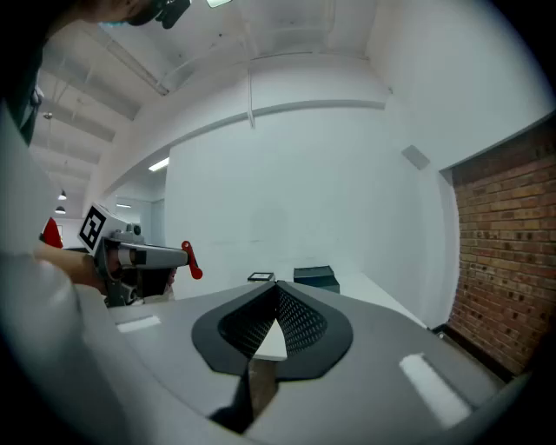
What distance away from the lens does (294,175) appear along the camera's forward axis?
898 millimetres

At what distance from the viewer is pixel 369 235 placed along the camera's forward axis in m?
0.79

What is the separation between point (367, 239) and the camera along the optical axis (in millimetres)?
789

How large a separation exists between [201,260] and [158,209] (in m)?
1.35

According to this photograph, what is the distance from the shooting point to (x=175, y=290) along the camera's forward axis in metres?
1.02

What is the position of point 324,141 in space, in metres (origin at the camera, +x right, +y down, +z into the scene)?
(0.339, -0.587, 0.875)

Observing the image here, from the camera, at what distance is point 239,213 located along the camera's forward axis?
0.95 metres

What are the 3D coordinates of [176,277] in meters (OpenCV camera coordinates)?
(-1.001, 0.571, 1.026)

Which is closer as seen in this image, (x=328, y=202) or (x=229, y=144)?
(x=328, y=202)

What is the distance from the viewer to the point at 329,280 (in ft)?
2.15

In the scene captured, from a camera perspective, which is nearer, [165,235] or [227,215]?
[227,215]

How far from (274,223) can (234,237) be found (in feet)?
1.08

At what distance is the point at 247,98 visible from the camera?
95.6 centimetres

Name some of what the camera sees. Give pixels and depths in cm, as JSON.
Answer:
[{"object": "box", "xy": [315, 276], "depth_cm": 70.2}]

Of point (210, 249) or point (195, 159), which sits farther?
point (195, 159)

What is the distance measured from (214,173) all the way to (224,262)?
2.408 ft

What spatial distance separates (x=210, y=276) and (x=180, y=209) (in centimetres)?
68.2

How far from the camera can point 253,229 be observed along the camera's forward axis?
924 millimetres
